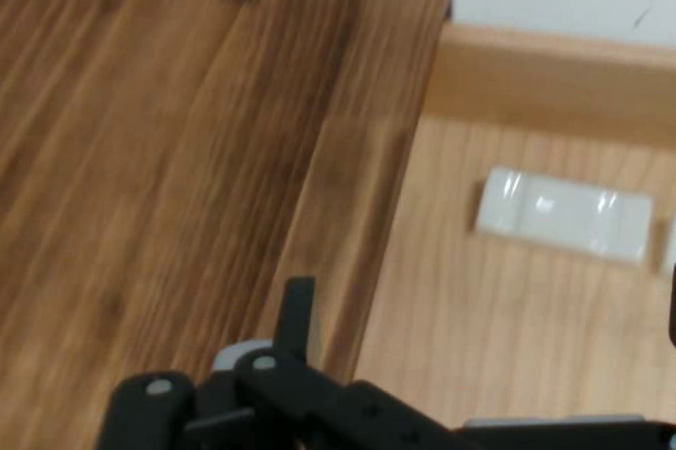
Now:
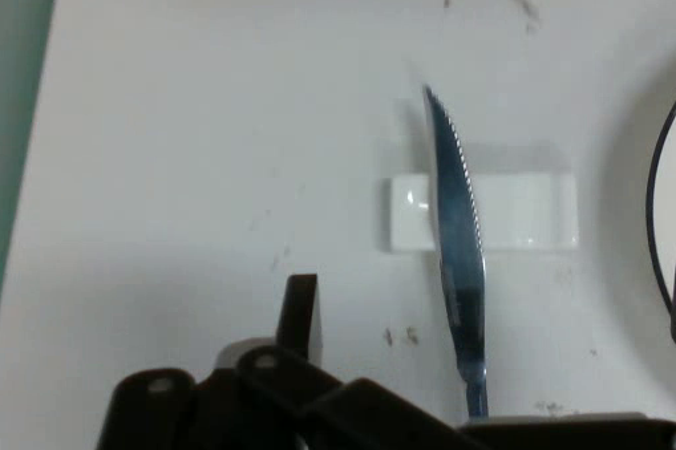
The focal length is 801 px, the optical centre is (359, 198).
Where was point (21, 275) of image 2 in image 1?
out of view
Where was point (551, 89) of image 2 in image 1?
out of view
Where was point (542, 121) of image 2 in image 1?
out of view
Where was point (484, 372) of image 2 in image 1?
out of view
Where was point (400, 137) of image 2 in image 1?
out of view
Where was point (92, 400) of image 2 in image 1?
out of view
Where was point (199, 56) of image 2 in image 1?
out of view
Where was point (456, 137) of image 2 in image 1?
out of view
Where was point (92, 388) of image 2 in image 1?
out of view
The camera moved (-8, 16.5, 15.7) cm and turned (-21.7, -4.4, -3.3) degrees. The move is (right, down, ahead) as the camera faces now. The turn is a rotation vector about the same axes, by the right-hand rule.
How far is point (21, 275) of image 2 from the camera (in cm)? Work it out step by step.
Match in image 1: out of view, so can't triangulate
Depth by eye ≈ 34.9 cm
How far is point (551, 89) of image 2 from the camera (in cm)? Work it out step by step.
Match in image 1: out of view, so can't triangulate
Depth by eye ≈ 33.2 cm
